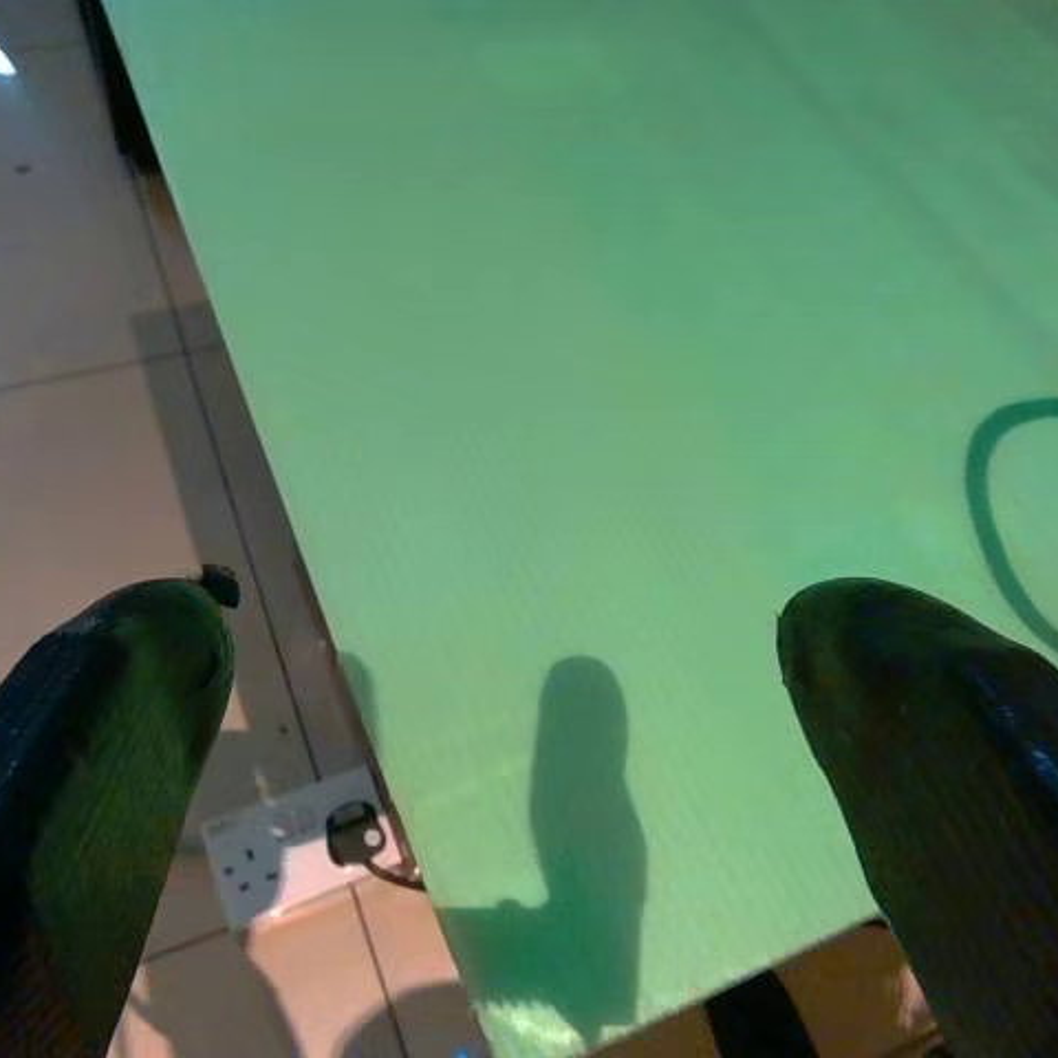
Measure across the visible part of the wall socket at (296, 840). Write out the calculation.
Real size ≈ 8.1 cm
Opposite edges: (280, 796), (317, 896)
Apparent size = √((317 - 280)² + (896 - 796)²) = 107 px
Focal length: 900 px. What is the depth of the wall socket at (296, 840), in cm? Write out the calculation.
Depth = focal length × real size / apparent size = 900 × 8.1 / 107 = 68.1 cm
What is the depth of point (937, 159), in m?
0.301
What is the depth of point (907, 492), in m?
0.218
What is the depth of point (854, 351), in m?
0.242
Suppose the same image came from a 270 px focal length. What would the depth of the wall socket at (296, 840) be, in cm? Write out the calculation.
Depth = focal length × real size / apparent size = 270 × 8.1 / 107 = 20.4 cm
